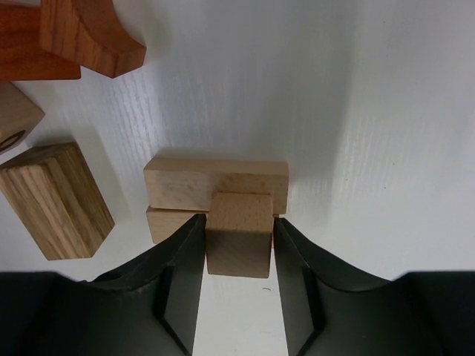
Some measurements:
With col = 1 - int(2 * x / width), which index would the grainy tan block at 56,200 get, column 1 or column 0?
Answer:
column 1
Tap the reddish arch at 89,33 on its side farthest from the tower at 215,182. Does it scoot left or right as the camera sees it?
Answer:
right
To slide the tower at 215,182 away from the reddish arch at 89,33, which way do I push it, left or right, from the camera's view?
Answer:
right
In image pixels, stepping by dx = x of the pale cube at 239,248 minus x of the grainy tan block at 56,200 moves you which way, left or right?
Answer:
right
